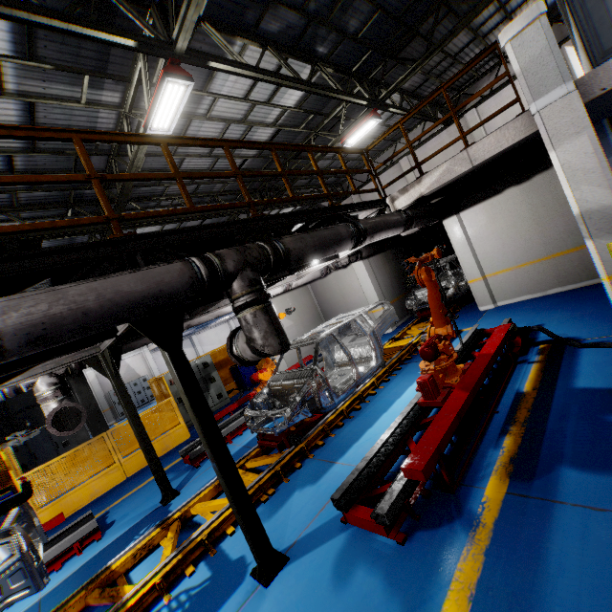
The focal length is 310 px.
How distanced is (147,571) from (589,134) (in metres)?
9.35

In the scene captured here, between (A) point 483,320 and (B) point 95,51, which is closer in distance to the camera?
(B) point 95,51

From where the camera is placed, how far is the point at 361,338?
359 inches

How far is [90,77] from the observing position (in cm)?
686

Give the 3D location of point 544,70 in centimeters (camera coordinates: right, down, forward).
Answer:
(372, -368, 478)

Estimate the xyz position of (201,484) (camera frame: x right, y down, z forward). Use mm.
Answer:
(-2227, 3793, 6508)

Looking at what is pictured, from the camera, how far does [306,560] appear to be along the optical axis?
3.49 meters

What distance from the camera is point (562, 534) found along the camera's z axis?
8.66 feet

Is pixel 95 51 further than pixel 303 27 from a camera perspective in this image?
No

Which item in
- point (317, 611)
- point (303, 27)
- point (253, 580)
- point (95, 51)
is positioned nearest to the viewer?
point (317, 611)

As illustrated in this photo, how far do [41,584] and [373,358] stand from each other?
6352mm

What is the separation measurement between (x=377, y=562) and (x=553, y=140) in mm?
6506

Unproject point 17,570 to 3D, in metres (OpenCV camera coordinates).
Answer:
(-2.89, 2.65, 3.07)

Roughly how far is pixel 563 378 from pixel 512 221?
5872mm

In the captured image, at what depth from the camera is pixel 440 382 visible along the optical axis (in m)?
5.14

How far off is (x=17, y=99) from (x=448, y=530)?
1074 cm

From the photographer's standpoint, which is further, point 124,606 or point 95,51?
point 95,51

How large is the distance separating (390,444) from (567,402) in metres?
2.47

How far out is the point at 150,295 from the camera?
2969 millimetres

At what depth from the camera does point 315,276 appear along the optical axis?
11297 mm

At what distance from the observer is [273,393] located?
7.23 meters

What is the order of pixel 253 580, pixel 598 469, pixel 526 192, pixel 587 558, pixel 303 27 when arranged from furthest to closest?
pixel 526 192, pixel 303 27, pixel 253 580, pixel 598 469, pixel 587 558

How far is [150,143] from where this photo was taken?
4035 millimetres
